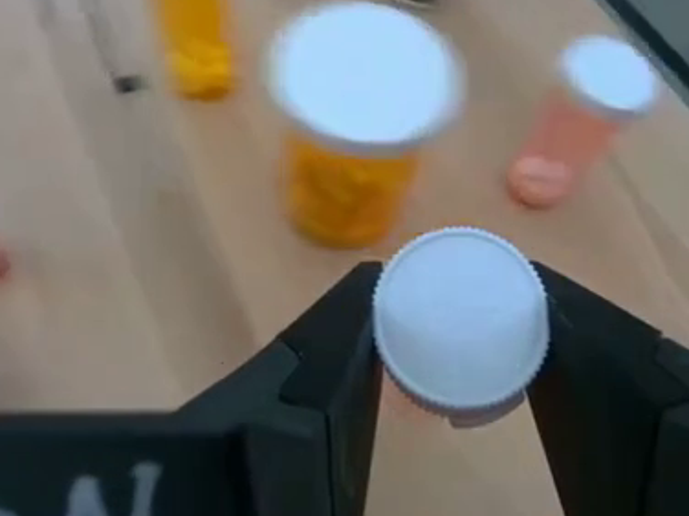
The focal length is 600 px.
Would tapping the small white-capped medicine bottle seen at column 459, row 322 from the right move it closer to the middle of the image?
yes
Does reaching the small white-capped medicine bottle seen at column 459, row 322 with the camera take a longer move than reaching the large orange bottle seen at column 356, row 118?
no
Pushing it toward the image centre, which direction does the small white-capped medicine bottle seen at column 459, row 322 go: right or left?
left
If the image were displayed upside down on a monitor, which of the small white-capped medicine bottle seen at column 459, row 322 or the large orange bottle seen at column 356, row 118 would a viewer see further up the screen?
the small white-capped medicine bottle
